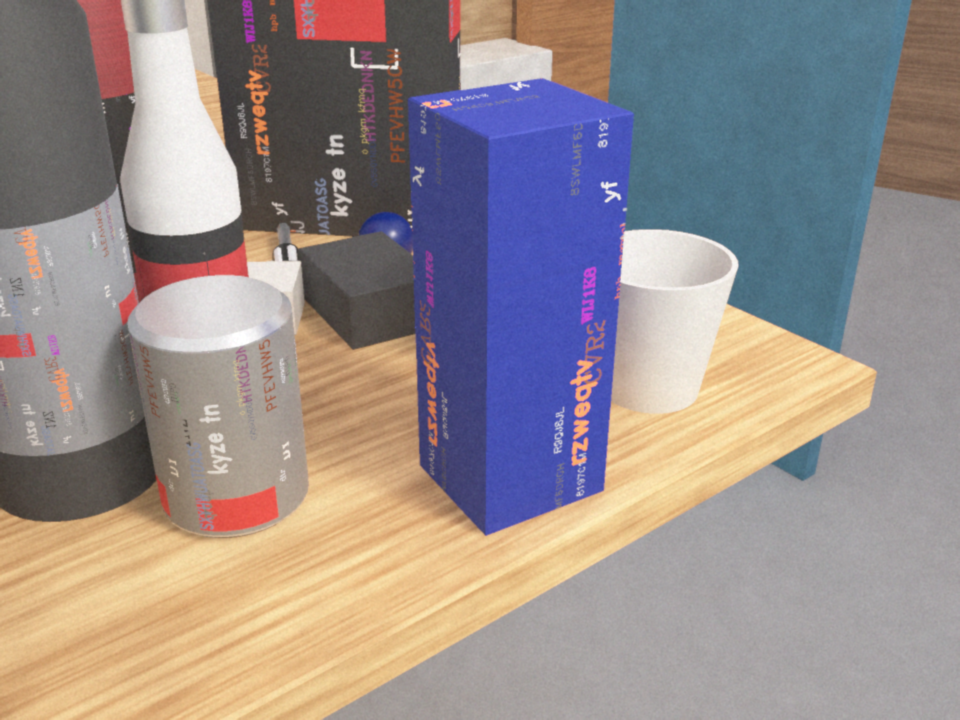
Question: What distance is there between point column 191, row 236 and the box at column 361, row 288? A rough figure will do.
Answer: 6 inches

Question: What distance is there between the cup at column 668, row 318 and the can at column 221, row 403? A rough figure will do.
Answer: 10 inches

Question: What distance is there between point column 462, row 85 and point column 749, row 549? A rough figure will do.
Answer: 71 inches

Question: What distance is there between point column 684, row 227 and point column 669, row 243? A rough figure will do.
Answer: 56 inches

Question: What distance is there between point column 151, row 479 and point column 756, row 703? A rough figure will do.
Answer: 47 inches

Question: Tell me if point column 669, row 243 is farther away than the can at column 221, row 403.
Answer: yep

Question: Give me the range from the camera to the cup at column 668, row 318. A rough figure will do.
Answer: 22 inches

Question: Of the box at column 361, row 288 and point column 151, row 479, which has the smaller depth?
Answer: point column 151, row 479

